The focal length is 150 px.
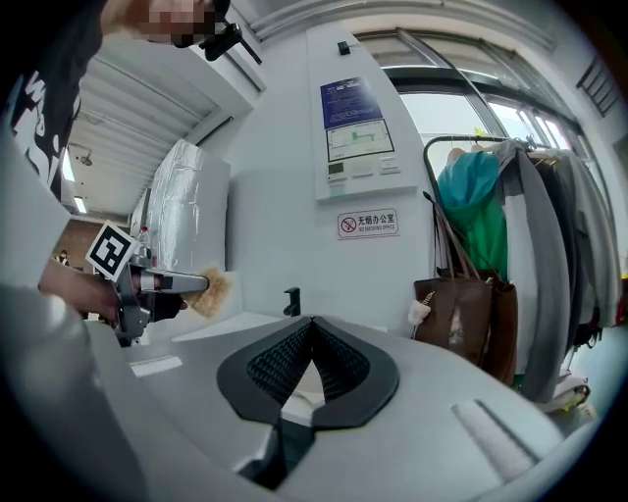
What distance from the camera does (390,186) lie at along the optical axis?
20.46 inches

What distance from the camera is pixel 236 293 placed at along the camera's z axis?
28.99 inches

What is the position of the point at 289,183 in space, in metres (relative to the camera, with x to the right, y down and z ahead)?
(-0.129, -0.324, 0.725)

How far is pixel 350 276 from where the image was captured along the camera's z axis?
594 millimetres

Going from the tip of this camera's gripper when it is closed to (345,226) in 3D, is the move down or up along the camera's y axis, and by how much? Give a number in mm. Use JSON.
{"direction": "up", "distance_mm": 136}

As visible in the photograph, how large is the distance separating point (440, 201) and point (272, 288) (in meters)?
0.821

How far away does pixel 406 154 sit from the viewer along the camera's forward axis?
1.646 feet

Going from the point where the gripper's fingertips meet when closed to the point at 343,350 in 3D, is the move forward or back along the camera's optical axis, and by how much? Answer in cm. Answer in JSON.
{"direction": "back", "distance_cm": 3.6}

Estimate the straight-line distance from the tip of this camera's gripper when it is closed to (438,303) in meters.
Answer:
0.455

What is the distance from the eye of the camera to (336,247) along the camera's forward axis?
0.628 meters

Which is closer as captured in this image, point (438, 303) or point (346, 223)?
point (438, 303)

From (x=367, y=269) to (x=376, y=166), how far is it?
0.427m

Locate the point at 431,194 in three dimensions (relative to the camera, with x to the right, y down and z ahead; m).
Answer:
(0.444, -0.198, 0.463)

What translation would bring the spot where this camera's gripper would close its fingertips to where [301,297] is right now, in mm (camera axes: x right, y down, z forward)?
(-54, 184, 555)

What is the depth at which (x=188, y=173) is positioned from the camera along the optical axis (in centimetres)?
56.2

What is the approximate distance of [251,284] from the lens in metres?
0.767

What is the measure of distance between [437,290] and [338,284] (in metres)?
0.369

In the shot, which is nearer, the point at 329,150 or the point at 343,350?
the point at 343,350

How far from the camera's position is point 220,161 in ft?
2.431

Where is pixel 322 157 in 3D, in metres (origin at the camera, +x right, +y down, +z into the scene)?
(0.035, -0.424, 0.641)

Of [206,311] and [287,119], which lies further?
[287,119]

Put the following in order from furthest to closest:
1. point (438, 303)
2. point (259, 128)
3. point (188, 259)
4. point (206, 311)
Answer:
point (259, 128) > point (188, 259) > point (438, 303) > point (206, 311)

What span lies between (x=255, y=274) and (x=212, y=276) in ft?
1.847

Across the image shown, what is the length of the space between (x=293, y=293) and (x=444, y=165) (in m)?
0.818

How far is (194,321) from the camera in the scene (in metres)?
0.487

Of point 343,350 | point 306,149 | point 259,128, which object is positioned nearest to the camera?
point 343,350

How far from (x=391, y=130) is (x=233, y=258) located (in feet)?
3.543
